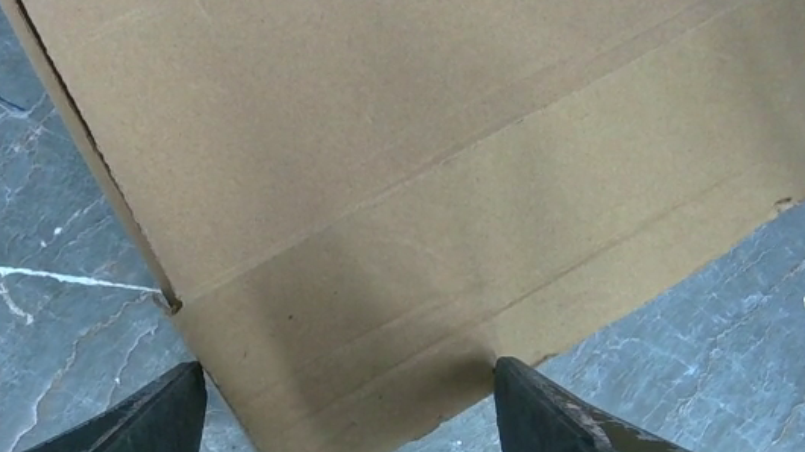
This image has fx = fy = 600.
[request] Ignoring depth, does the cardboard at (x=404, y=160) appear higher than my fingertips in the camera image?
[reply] Yes
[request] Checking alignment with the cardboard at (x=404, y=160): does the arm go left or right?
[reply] Right
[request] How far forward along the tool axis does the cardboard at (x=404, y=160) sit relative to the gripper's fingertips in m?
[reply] 0.05 meters
